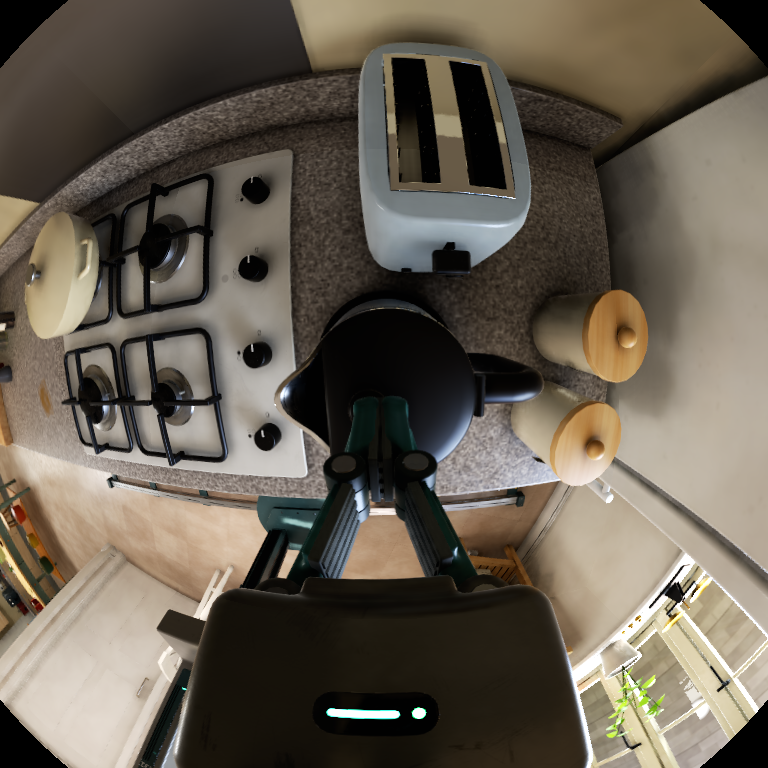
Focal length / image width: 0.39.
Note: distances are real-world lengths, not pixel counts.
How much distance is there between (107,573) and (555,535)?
3.429 meters

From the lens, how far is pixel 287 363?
0.402 m

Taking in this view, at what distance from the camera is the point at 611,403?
1.463 ft

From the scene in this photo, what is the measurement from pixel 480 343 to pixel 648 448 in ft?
1.107

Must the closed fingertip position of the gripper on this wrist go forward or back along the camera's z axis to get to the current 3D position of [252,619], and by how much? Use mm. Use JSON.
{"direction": "back", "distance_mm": 95}

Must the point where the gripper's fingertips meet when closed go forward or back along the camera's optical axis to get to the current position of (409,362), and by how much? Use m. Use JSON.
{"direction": "forward", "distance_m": 0.049}

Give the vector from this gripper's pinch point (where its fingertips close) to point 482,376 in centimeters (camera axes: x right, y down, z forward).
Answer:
(6.6, -2.8, 5.6)

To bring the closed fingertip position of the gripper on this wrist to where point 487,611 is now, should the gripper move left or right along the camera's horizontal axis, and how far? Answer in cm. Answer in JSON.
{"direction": "right", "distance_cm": 2.0}

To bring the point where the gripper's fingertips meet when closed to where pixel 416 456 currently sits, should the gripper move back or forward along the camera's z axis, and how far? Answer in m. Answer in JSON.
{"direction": "back", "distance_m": 0.034}

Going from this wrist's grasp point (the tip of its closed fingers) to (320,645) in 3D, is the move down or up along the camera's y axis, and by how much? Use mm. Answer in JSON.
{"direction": "down", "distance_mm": 21}

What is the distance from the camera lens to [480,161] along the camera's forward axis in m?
0.235

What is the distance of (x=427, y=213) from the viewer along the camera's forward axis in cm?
20.2

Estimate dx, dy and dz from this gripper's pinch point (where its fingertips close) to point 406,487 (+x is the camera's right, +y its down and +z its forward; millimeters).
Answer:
(8, 10, -43)

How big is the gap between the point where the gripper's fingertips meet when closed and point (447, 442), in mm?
79

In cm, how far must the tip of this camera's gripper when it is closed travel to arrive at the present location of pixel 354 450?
2.9

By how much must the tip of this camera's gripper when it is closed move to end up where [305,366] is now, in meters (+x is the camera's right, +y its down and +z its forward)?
(-0.051, -0.035, 0.061)

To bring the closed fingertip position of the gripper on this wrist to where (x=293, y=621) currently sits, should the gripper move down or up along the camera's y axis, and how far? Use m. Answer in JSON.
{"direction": "down", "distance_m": 0.020}

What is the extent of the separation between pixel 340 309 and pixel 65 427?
770 mm

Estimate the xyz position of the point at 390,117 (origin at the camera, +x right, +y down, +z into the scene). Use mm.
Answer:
(5, -223, 181)

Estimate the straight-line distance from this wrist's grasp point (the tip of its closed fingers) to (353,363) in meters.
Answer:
0.064
